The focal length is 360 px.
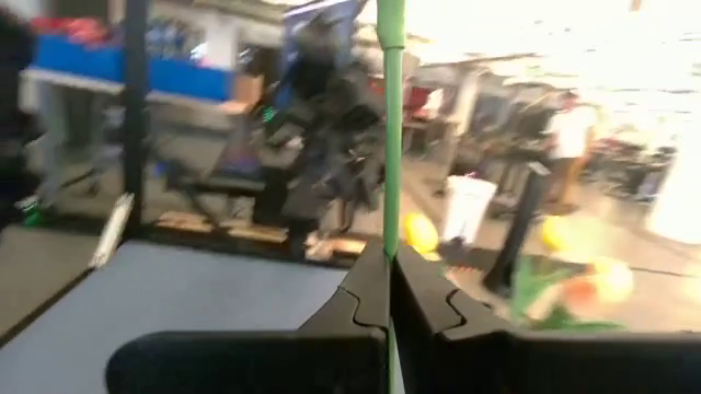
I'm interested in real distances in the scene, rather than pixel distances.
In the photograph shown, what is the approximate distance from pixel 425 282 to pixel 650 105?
5611 mm

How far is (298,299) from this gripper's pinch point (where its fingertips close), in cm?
62.9

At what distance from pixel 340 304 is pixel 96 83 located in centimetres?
256.0

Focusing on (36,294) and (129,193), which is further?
(129,193)

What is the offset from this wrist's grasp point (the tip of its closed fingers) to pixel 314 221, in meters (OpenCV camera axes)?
(-0.103, 0.034, 0.708)

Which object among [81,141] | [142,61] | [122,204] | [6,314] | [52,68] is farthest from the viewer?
[81,141]

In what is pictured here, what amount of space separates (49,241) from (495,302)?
8.589 feet

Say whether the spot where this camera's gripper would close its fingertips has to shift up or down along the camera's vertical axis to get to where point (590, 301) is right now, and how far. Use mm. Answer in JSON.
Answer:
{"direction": "down", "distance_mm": 63}

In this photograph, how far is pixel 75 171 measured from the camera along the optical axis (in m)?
2.814

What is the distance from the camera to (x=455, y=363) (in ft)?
0.172

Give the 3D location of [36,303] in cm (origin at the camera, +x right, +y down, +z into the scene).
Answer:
(-50.0, 16.5, 54.9)

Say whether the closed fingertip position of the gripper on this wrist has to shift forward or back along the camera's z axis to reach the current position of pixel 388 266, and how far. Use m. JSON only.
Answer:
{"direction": "back", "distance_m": 0.022}

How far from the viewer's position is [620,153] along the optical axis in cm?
447.4

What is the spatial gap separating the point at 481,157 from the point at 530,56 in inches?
54.23

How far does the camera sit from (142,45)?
657mm

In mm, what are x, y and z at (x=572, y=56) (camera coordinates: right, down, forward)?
(2655, -1742, 4287)

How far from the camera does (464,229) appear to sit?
3.645m

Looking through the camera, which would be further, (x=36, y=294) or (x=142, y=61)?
(x=142, y=61)

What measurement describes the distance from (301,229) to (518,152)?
453.2 cm

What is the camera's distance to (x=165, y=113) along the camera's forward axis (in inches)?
109.97

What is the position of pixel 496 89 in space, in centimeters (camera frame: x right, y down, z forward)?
(184.8, -143.1, 460.6)

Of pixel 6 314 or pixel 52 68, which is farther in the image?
pixel 52 68

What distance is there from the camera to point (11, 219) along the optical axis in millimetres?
745

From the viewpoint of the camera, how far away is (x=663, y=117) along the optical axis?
425.6 centimetres

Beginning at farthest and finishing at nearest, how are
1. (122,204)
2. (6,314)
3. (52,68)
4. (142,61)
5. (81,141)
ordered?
(81,141) → (52,68) → (122,204) → (142,61) → (6,314)

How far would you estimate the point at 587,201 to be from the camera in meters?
4.732

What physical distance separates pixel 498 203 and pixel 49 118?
473.7cm
